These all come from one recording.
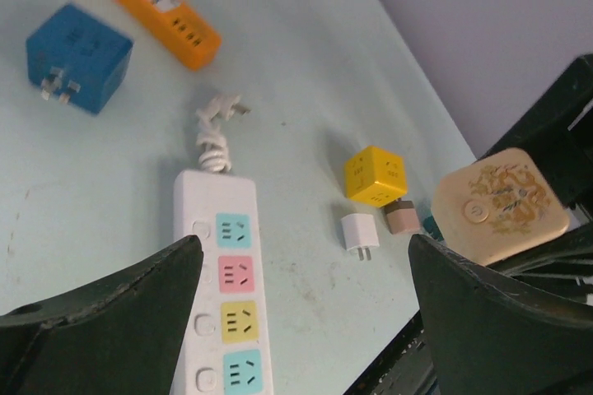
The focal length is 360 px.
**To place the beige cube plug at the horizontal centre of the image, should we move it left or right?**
Left.

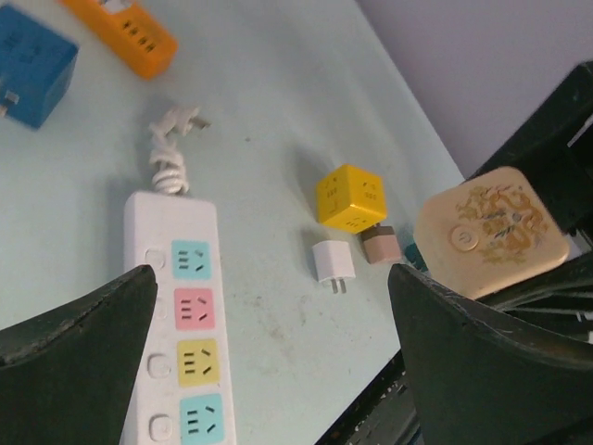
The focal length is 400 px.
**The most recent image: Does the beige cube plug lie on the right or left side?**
Right.

